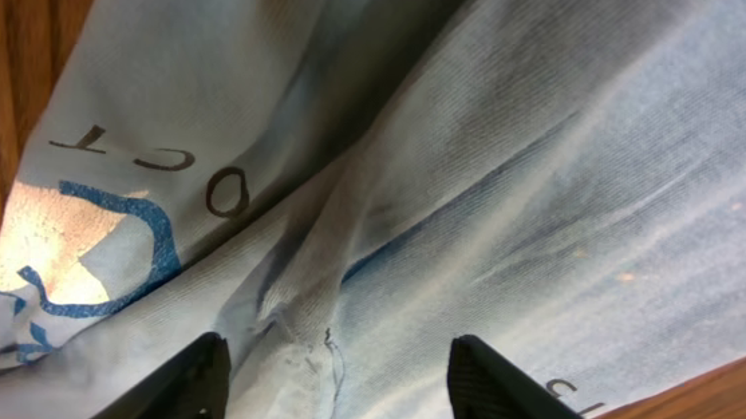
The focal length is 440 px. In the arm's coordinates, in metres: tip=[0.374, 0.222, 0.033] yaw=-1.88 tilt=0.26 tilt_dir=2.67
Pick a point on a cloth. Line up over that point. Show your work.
Cloth: at (375, 157)
Spot straight below the gripper: (342, 266)
Gap right in the image ≈ 0.006 m
Gap up in the image ≈ 0.032 m
Image right, in the arm's axes = (cos(yaw), sin(yaw)) = (cos(-1.88), sin(-1.88)) = (-0.304, -0.953)
Image up, in the arm's axes = (-sin(yaw), cos(yaw)) = (0.953, -0.304)
Move = gap right × image right + gap up × image up = 0.006 × (-0.304, -0.953) + 0.032 × (0.953, -0.304) = (0.029, -0.015) m
Target = tip + move = (0.374, 0.222) + (0.029, -0.015) = (0.403, 0.207) m
Distance to move = √(0.029² + (-0.015)²) = 0.033 m
Lined up already (within 0.02 m)? 0.033 ≥ 0.02, so no
